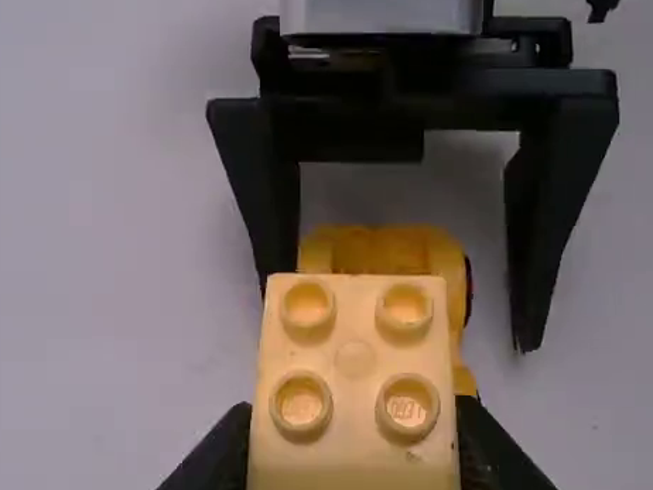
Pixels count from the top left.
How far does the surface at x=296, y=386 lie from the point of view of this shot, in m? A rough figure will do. 0.09
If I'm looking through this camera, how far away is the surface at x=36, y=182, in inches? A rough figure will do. 10
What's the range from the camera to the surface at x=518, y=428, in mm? 180
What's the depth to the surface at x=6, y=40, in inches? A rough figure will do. 12
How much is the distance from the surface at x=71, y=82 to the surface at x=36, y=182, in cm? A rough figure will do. 7
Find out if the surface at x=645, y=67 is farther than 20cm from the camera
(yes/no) Yes.
